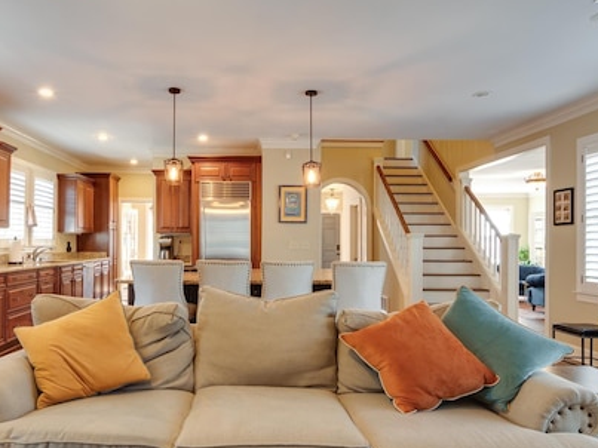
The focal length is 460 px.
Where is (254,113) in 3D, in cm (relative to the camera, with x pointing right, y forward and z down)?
(-54, 535, -129)

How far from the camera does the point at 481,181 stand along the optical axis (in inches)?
439

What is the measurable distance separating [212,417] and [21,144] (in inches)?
235

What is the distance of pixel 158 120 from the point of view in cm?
560

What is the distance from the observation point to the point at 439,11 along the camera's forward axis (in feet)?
10.2

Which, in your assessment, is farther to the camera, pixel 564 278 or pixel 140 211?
pixel 140 211

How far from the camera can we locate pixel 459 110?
554 centimetres

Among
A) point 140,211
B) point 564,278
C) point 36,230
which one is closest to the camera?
point 564,278

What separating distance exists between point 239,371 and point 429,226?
6.17 meters

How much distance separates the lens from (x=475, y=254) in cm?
722

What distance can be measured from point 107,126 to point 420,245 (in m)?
4.37

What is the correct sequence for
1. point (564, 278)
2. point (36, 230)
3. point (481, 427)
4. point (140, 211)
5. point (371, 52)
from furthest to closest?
point (140, 211)
point (36, 230)
point (564, 278)
point (371, 52)
point (481, 427)

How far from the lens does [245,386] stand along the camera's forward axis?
2.30 m

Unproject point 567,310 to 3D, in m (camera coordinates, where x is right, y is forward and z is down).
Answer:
(2.94, 5.55, 0.97)

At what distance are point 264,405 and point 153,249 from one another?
8.03 meters

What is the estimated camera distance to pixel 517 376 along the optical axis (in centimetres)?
214

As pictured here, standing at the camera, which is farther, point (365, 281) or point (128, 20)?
point (365, 281)

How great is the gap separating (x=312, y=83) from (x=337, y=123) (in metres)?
1.61

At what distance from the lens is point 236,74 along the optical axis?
408 cm

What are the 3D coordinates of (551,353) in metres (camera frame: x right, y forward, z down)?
(1.11, 2.23, 0.58)

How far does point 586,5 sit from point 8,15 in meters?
3.70

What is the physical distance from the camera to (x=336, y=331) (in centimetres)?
248
